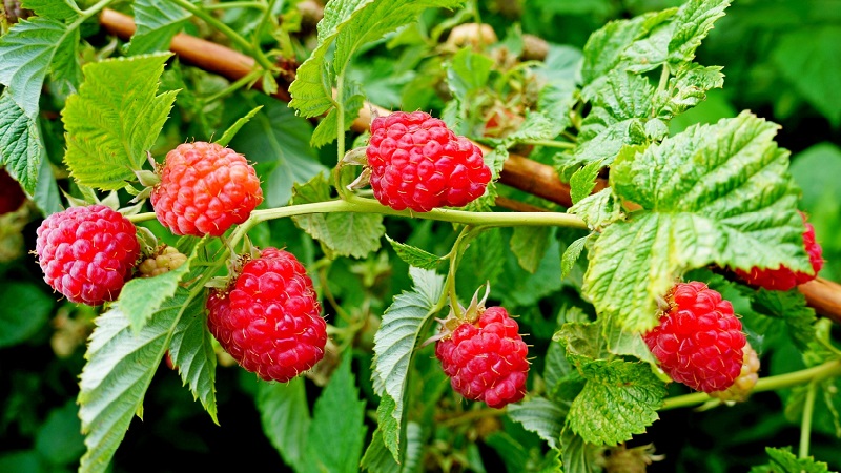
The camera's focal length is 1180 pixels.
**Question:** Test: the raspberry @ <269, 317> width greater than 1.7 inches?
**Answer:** No.

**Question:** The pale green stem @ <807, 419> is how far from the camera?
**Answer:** The camera is 10.9 inches from the pale green stem @ <807, 419>.

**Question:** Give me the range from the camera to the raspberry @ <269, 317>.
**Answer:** About 8.7 inches.

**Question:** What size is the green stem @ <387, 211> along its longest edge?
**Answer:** 3.5 inches or so.

